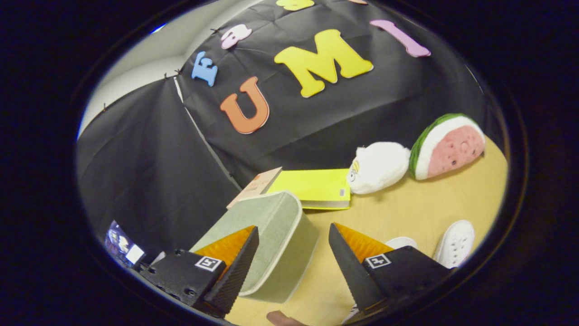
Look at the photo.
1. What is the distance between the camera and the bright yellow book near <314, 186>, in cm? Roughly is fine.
Close to 42 centimeters.
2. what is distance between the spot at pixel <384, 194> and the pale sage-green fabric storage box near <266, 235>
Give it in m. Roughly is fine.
Roughly 0.31 meters in a straight line.
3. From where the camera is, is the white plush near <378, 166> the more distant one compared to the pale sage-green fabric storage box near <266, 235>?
yes
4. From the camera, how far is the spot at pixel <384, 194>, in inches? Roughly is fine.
13 inches from the camera.
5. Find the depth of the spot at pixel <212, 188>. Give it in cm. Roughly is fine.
That's 84 centimeters.
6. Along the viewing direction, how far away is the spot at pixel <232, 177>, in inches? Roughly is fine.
It's roughly 38 inches from the lens.
